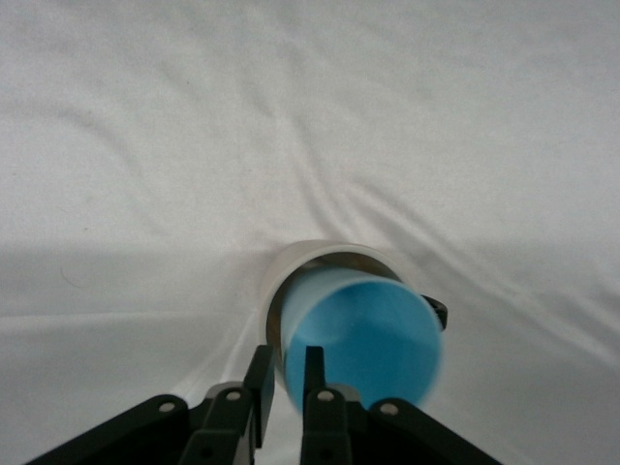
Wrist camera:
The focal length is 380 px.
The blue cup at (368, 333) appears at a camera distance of 25.1cm.
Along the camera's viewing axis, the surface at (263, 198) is 28.1cm out.
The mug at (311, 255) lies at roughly 26.9cm from the camera.
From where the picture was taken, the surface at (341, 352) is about 25.5cm away.
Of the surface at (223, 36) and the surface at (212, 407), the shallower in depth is the surface at (212, 407).
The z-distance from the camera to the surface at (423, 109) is 29.6cm.
